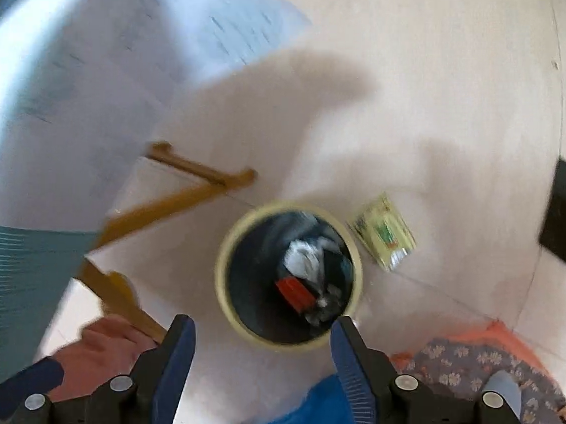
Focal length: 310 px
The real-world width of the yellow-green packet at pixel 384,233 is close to 0.147 meters.
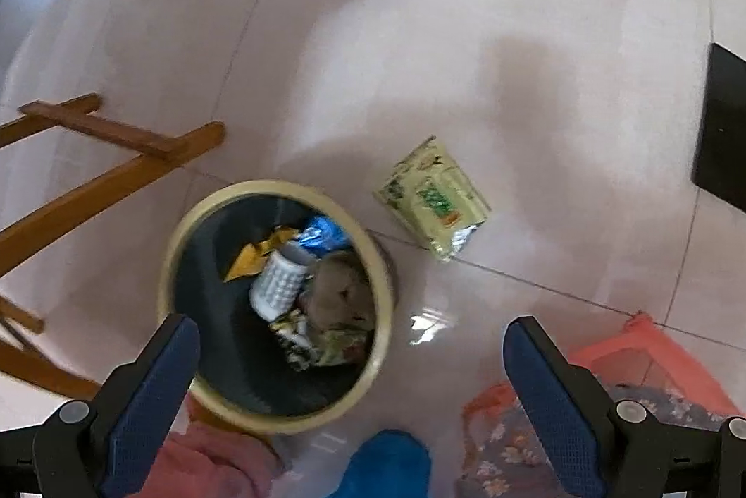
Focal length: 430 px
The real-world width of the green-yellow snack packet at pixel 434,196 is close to 0.144 meters.
